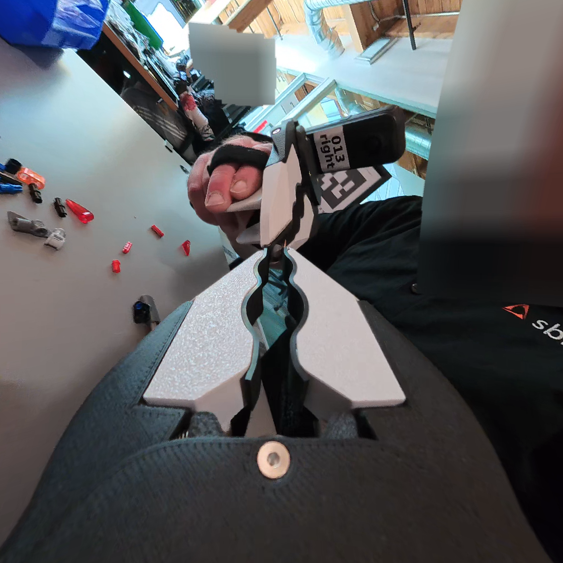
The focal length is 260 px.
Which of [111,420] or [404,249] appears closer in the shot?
[111,420]

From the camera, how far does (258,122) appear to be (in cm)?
465.1

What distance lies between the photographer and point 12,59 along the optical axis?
26.8cm

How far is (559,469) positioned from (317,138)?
337mm

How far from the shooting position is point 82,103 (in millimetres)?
344

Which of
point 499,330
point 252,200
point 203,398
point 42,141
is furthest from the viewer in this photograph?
point 499,330

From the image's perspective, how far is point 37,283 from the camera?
0.479 ft

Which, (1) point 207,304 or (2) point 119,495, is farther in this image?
(1) point 207,304

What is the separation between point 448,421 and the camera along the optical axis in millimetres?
60

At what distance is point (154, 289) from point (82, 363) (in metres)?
0.096

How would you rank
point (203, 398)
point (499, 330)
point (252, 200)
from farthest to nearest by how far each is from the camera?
point (499, 330)
point (252, 200)
point (203, 398)

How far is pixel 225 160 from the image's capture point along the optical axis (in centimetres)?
20.0

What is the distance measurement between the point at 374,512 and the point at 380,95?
3876mm

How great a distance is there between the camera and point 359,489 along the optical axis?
0.046 meters

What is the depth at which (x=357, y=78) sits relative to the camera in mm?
3438

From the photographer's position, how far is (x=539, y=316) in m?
0.257

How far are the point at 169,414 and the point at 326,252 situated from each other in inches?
18.43

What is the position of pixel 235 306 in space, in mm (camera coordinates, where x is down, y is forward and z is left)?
(9, 92, 17)

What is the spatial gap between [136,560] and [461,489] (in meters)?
0.056

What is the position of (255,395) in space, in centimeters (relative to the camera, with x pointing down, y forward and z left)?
(10.9, 25.2, 2.5)

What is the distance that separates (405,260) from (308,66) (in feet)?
17.884

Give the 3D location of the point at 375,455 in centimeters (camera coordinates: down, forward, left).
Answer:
(3.3, 5.1, -1.7)

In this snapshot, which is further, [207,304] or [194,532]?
[207,304]
